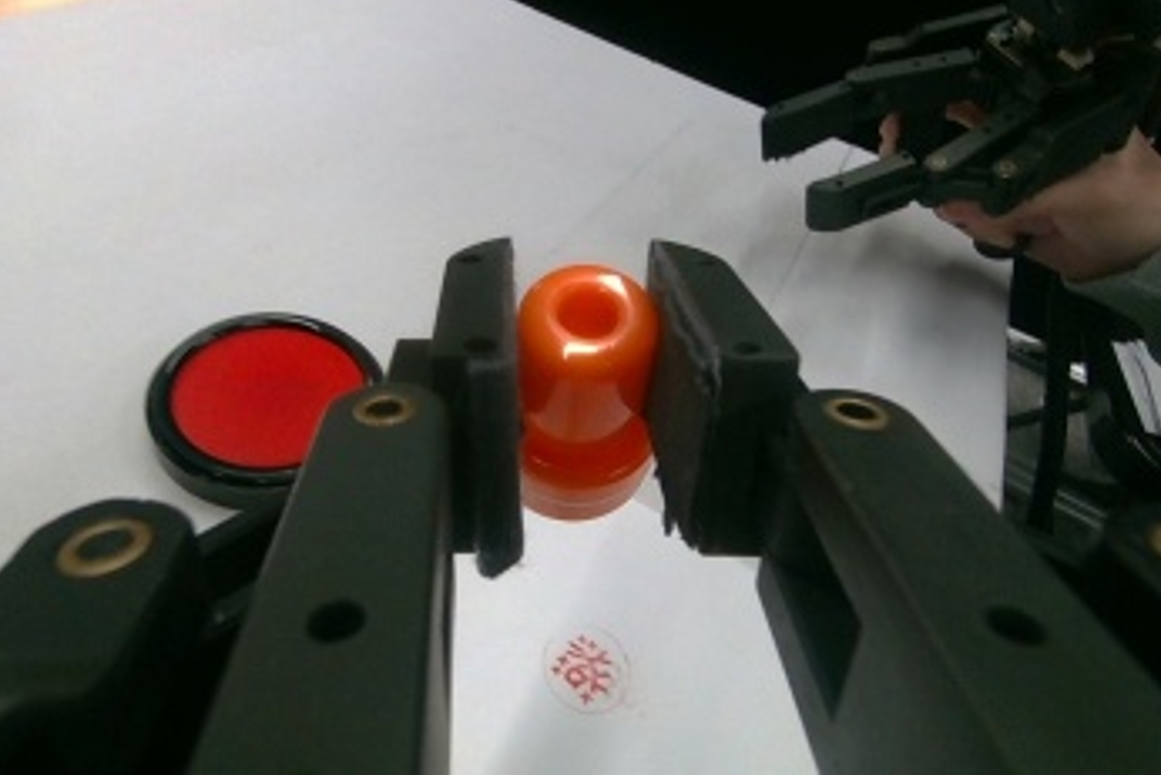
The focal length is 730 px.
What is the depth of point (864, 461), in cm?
6.9
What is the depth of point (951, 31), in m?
0.31
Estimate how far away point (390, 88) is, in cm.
38.6
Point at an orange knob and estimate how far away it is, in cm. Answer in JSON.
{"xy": [585, 310], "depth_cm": 10.2}
